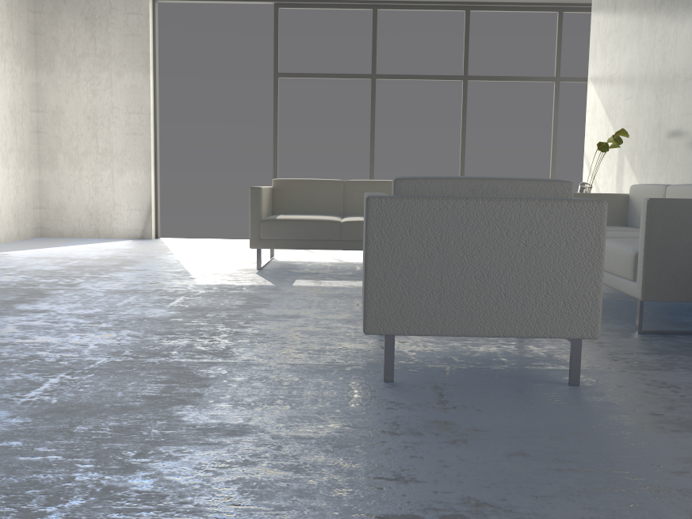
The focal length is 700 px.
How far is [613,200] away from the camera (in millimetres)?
4714

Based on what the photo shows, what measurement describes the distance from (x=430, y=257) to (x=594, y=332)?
0.57 m

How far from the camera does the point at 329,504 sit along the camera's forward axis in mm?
1393

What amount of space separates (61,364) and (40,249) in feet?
13.9

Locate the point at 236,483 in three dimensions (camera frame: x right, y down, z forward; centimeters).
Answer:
(-23, 47, 148)

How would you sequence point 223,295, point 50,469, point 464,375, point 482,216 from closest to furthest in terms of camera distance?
point 50,469, point 482,216, point 464,375, point 223,295

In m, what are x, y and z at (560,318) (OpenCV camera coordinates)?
(0.67, 0.18, 2.20)

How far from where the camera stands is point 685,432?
183 cm

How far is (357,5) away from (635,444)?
638cm

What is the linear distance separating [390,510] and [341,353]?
126 centimetres

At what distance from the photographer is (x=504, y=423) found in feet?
6.17

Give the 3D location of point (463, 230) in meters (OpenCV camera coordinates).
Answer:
(0.36, -0.09, 2.18)

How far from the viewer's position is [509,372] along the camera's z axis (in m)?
2.40

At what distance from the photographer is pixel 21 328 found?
2.96 meters

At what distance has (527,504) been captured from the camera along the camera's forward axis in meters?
1.40

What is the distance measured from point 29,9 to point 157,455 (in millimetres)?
6849

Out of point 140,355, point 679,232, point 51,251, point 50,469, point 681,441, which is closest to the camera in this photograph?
point 50,469

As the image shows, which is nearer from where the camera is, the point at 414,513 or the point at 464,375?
the point at 414,513

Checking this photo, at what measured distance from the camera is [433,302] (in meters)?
2.20

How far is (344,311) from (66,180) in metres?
5.00

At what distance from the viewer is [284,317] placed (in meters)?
3.30

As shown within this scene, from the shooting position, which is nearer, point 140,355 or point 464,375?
point 464,375

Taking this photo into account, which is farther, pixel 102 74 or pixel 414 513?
pixel 102 74
